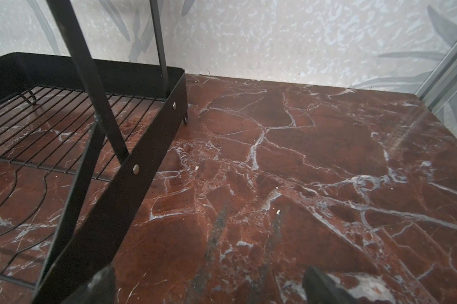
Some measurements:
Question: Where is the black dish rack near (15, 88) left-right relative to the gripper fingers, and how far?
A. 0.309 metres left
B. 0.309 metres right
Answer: A. 0.309 metres left

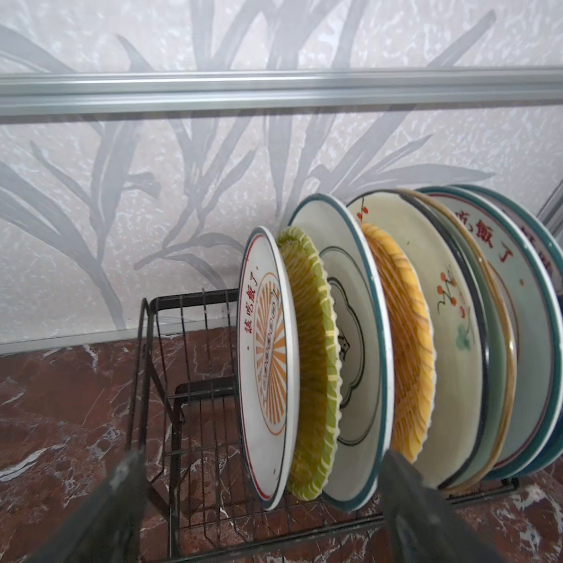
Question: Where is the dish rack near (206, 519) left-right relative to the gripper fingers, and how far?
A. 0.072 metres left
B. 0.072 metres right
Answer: A. 0.072 metres left

